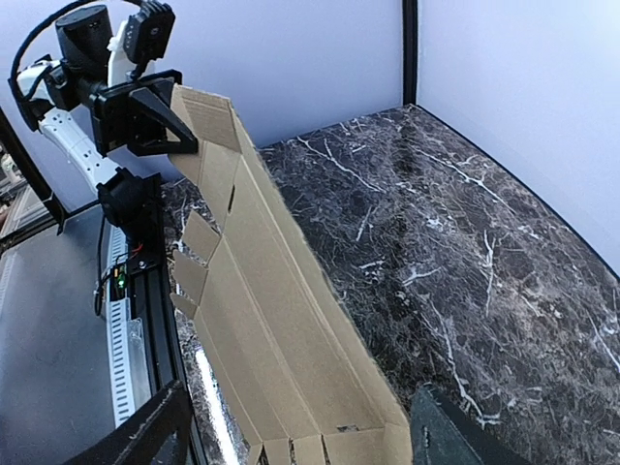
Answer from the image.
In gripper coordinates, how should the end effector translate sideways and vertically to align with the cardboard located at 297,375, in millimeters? 3 mm to the left; 97 mm down.
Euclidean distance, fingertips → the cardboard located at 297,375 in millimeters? 134 mm.
